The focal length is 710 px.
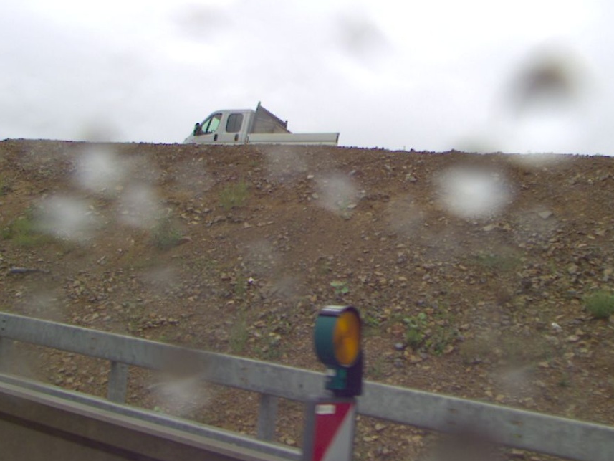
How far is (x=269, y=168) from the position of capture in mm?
16122

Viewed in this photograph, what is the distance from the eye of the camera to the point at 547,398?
24.3ft

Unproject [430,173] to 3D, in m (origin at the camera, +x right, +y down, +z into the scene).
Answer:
(2.55, -1.10, 14.63)

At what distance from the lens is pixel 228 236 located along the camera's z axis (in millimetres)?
13221

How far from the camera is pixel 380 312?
9727 mm

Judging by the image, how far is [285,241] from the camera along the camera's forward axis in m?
12.5

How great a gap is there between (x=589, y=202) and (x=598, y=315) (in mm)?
3412

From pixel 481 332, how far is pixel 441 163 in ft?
21.9

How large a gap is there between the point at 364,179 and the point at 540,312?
598 centimetres

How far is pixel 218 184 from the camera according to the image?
617 inches

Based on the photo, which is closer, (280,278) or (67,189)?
(280,278)

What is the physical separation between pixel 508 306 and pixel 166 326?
189 inches

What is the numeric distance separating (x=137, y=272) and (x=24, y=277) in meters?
2.07

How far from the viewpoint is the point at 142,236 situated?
13.9m

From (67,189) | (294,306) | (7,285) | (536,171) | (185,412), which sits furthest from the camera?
(67,189)

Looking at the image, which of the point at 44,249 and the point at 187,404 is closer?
the point at 187,404

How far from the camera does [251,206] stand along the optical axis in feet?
46.9

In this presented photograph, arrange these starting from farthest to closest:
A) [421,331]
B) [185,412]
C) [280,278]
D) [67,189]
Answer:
[67,189] → [280,278] → [421,331] → [185,412]

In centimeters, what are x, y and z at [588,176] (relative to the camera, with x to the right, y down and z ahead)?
(509, -92, 1284)

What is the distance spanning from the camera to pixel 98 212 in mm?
15263

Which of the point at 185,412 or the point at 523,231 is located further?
the point at 523,231

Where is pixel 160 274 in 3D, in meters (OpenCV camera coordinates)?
(-2.49, 0.74, 12.07)

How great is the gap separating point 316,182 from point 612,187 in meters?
5.67
